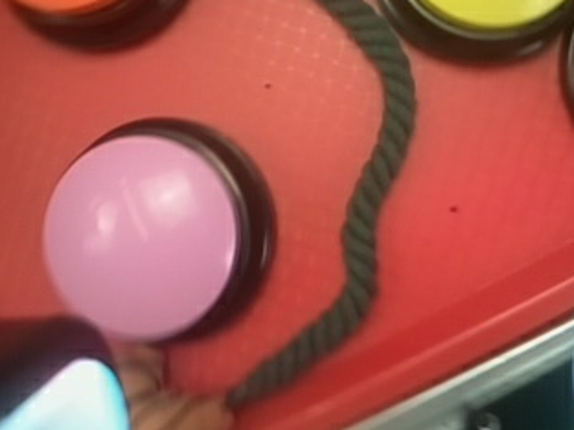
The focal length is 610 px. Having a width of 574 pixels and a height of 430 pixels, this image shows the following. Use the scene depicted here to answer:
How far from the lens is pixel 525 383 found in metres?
0.216

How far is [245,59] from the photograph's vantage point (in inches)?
9.53

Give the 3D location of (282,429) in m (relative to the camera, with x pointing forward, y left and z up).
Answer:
(0.235, 0.002, -0.079)

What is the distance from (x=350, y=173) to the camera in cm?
23.7

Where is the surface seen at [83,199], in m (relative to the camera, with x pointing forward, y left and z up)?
(0.221, 0.071, 0.005)

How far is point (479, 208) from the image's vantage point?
0.231m

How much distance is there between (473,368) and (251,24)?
0.158 metres

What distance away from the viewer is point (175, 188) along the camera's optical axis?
8.51 inches

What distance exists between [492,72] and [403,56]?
0.118ft

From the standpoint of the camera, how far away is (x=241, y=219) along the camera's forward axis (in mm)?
218

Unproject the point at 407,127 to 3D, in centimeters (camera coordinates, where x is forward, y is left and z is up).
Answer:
(23.0, -4.6, 3.3)

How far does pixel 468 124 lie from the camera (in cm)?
23.0

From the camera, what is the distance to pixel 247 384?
9.53 inches

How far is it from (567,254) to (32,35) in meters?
0.234

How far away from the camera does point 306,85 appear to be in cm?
23.9

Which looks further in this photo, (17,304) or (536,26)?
(17,304)

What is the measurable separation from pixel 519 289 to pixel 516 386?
1.37 inches

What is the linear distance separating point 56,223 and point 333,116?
10.8 centimetres

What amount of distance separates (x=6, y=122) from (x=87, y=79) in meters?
0.038
